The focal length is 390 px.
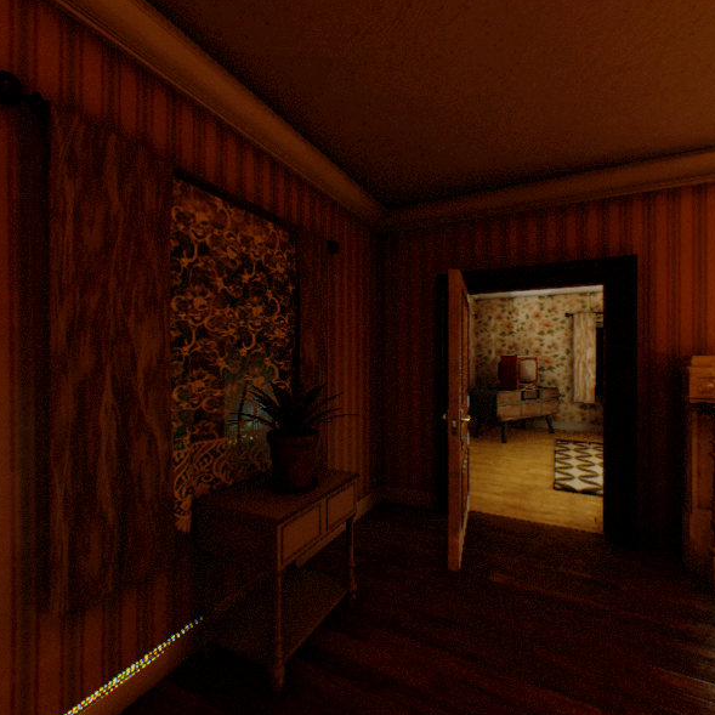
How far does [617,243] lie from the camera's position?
11.1ft

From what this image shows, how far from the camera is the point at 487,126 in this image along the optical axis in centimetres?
273

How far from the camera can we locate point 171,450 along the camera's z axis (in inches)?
72.5

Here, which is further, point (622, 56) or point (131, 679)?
point (622, 56)

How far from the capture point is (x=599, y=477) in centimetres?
509

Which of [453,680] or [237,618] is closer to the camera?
[453,680]

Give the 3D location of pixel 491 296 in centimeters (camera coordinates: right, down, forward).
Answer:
(316, -144, 927)

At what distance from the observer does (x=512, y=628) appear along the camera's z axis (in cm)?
231

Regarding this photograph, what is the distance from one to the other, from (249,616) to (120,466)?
45.5 inches

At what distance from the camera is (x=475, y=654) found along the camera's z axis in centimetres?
210

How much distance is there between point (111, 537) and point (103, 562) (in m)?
0.09

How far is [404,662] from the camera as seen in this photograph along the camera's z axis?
6.70ft

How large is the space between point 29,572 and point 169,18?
2468 mm

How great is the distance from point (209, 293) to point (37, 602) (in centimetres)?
158

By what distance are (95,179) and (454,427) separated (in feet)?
8.43

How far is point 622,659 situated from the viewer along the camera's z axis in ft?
6.82

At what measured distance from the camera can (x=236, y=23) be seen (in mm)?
1859

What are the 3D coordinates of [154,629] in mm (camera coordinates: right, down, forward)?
(-996, 1333, 1891)

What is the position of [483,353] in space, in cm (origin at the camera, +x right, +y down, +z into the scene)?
(302, -9, 938)

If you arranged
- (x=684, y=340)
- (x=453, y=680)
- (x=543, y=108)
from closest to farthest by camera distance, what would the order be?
(x=453, y=680)
(x=543, y=108)
(x=684, y=340)

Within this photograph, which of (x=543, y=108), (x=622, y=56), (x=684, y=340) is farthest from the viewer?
(x=684, y=340)

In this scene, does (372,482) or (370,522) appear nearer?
(370,522)

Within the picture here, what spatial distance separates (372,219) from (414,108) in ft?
5.06
